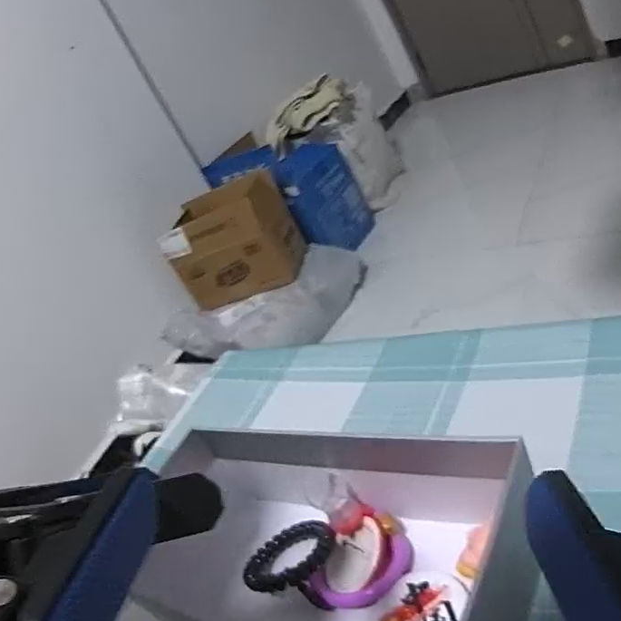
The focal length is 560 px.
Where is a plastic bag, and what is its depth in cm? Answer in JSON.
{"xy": [295, 314], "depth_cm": 118.8}
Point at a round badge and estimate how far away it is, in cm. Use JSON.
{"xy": [422, 613], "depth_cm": 20.7}
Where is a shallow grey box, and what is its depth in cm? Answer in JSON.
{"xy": [442, 486], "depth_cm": 22.7}
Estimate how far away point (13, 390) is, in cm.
98.4
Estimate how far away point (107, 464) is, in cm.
110.4
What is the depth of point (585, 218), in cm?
116.7
